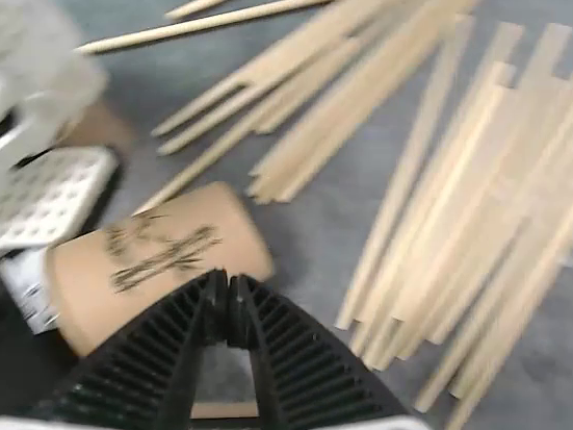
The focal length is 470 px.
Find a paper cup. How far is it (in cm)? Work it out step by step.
Position in the image: (106, 274)
Edge pixels: (55, 306), (253, 224)
Span in the image = sqrt((253 - 55)**2 + (306 - 224)**2) = 214 px
Real span ~ 8.8 cm
Depth = focal length * real span / span in the image = 470 * 8.8 / 214 = 19.3 cm
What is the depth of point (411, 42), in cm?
26.9
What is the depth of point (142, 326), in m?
0.104
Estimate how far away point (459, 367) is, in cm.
25.1
